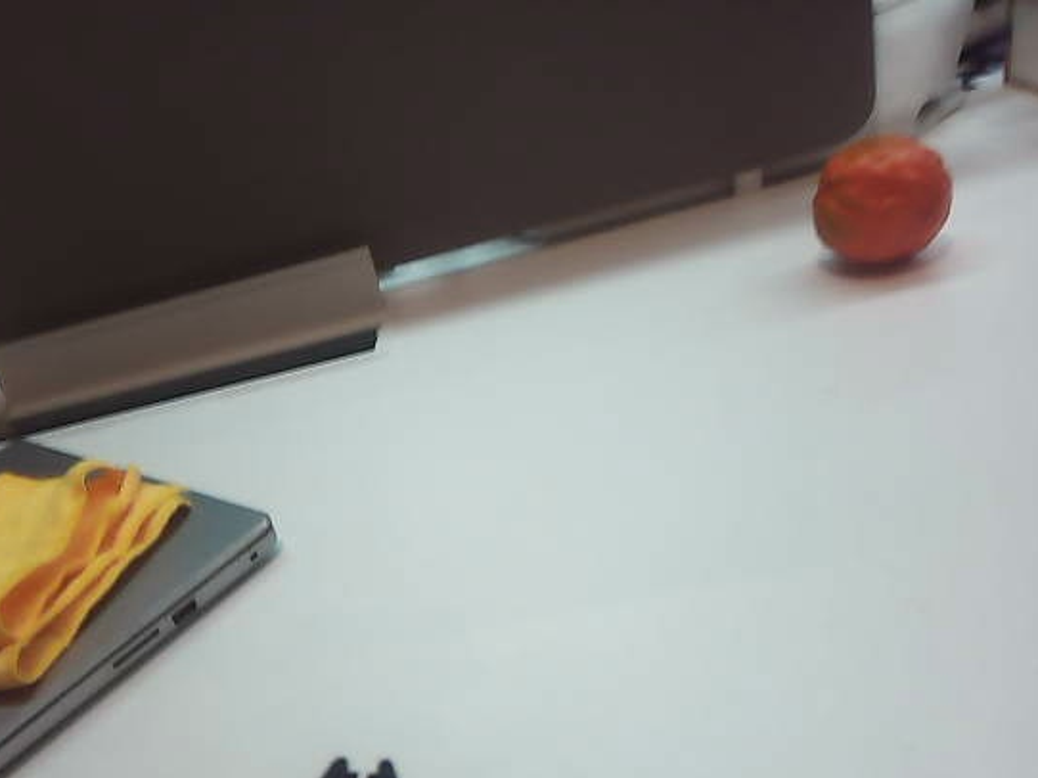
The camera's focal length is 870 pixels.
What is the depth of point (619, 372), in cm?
53.0
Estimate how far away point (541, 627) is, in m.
0.359
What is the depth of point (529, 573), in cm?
39.0
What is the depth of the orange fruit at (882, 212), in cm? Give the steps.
Physical size ≈ 7.3 cm
Edge pixels: (882, 137), (882, 261)
Size in pixels = 261 − 137 = 124 px
Distance = focal length × physical size ÷ size in pixels = 870 × 7.3 ÷ 124 = 51.2 cm
